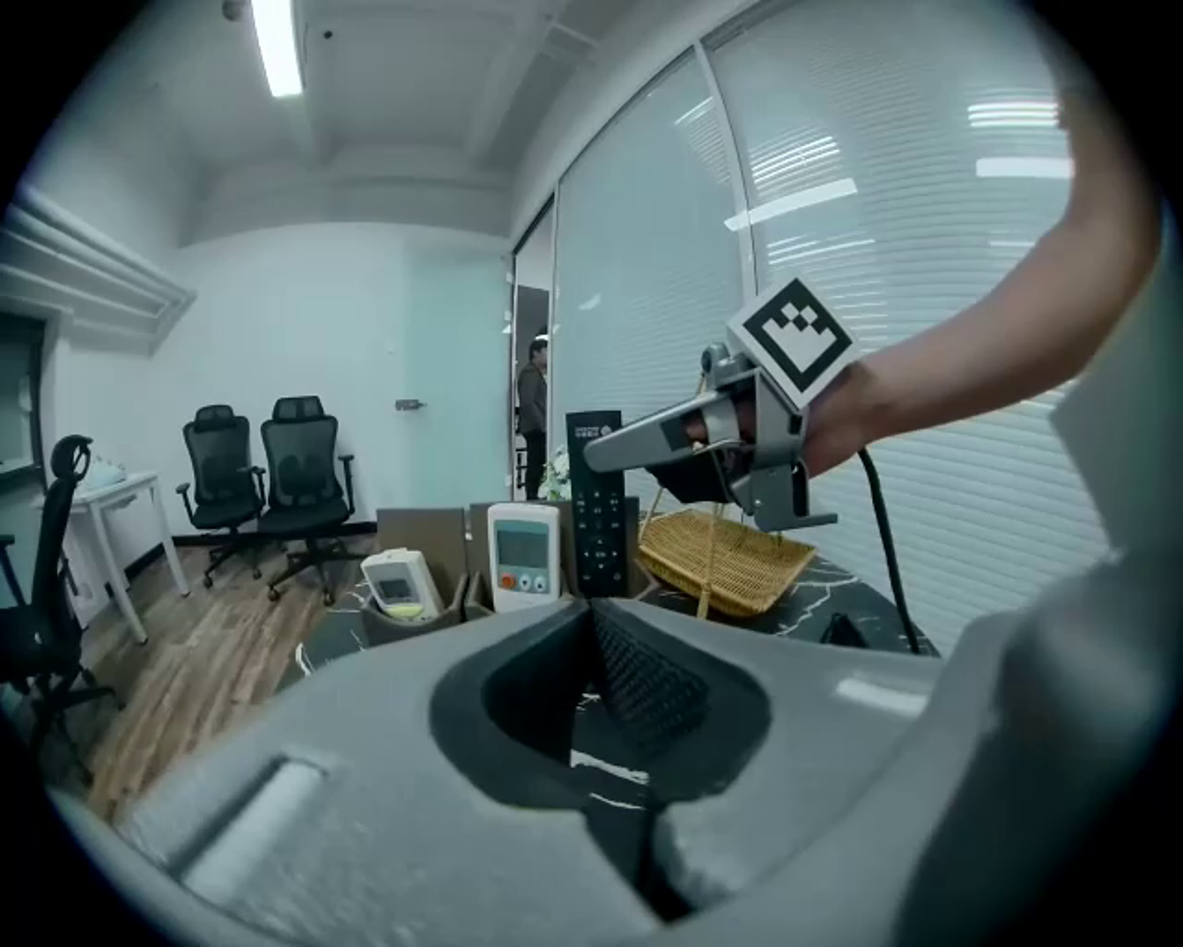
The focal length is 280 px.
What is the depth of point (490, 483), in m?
2.279
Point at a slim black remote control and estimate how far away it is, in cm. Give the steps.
Pixel: (597, 504)
Edge pixels: (571, 505), (625, 502)
Apparent size = sqrt((625 - 571)**2 + (505 - 502)**2) = 54 px
Real size ~ 4.1 cm
Distance from the camera = focal length * real size / apparent size = 280 * 4.1 / 54 = 21.3 cm
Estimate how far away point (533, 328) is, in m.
2.300
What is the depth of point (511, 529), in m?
0.213
